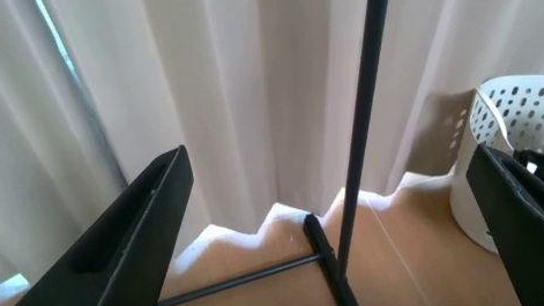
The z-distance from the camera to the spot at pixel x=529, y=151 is 67.8 cm.
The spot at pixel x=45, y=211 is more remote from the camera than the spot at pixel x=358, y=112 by 25.3 cm.
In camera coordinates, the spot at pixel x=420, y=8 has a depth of 67.6 cm.
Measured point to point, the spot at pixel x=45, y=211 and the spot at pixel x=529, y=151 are 93.8 cm apart.
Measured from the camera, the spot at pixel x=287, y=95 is 75.9 cm away.
